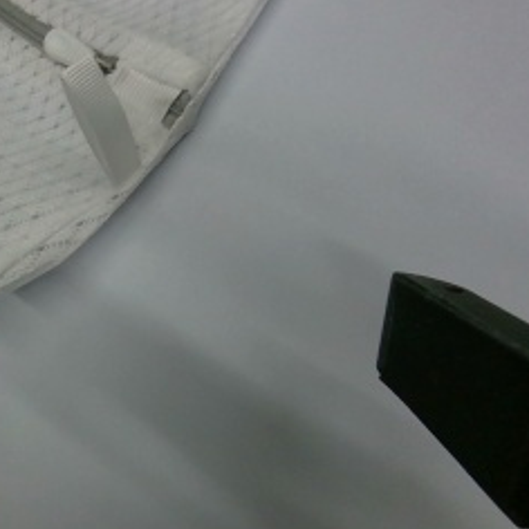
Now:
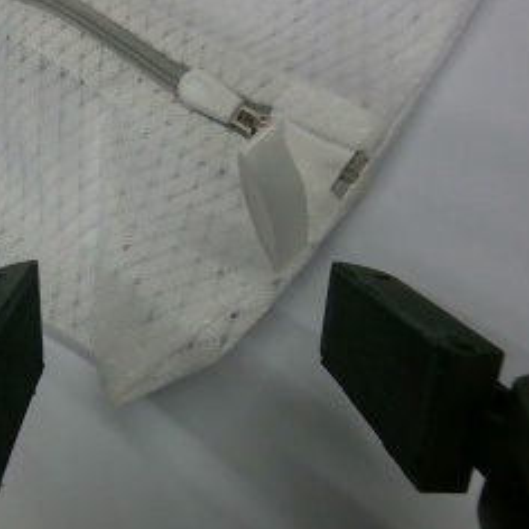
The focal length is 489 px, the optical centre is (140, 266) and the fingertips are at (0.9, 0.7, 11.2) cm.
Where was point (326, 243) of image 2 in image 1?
[160, 166]
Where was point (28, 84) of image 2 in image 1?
out of view
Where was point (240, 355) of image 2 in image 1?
[91, 269]
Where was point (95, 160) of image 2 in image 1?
out of view
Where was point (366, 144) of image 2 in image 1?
[189, 84]
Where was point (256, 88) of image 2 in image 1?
[106, 43]
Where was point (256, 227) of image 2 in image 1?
[94, 151]
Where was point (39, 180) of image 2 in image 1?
out of view
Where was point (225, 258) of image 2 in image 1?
[75, 180]
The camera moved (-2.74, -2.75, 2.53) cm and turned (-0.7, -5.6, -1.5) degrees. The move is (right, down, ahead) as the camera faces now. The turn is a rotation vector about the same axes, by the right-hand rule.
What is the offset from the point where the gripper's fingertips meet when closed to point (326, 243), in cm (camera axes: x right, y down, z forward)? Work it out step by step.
Match in image 1: (160, 166)
Lens distortion: small
Corrected for the turn = (160, 166) rotated by (0.7, 5.6, 1.5) degrees = (211, 160)
Shift in x = 211 − 326 = -115 px
Pixels from centre = 211 − 140 = 71 px
Depth = (focal length × move right − pixels from centre × move ahead) / shift = (489 × (-2.74) − 71 × 2.53) / (-115) = (-1339.86 − 179.63) / (-115) = -1519.49 / (-115) = 13.2 cm
Right of the camera = (x − centre x) × depth / focal length = (326 − 140) × 13.2 / 489 = 5.0 cm
Down from the camera = (y − centre y) × depth / focal length = (243 − 266) × 13.2 / 489 = -0.6 cm
Offset = (right, down, depth) − fingertips = (5.0, -0.6, 13.2) − (0.9, 0.7, 11.2) = (4.1, -1.3, 2.0) cm
Would closing now pinch that exact spot? no
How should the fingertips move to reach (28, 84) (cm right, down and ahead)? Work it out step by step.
Match in image 1: out of view, so can't triangulate
Depth ≈ 16.4 cm
Right of the camera = (x − centre x) × depth / focal length = (28 − 140) × 16.4 / 489 = -3.8 cm
Down from the camera = (y − centre y) × depth / focal length = (84 − 266) × 16.4 / 489 = -6.1 cm
Offset = (right, down, depth) − fingertips = (-3.8, -6.1, 16.4) − (0.9, 0.7, 11.2) = (-4.7, -6.8, 5.2) cm
Would closing now pinch that exact spot? no
